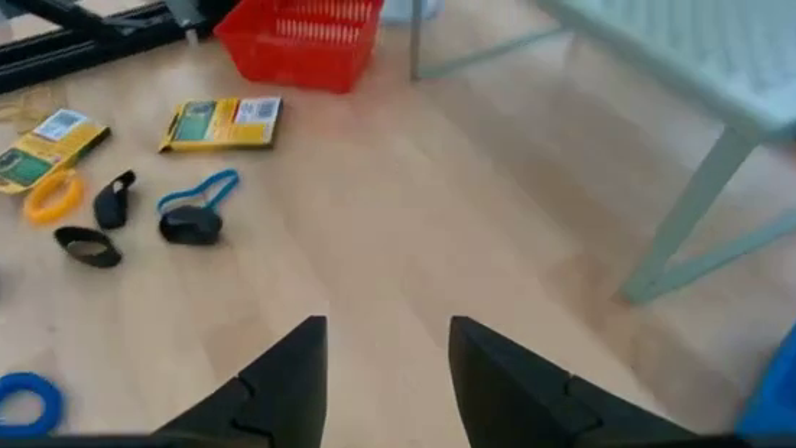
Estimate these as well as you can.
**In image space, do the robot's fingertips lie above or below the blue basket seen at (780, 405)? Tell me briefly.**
The robot's fingertips appear above the blue basket seen at (780, 405) in the photo.

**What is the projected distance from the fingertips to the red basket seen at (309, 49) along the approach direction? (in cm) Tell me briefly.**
39.9 cm in the pointing direction.

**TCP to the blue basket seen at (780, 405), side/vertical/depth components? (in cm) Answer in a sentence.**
Travel 20.4 cm right, 9.5 cm down and 9.6 cm forward.

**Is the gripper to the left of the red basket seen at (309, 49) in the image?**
No.

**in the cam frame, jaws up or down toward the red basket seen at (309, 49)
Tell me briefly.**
Should be up.

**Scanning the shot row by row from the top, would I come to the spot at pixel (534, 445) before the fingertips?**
No.

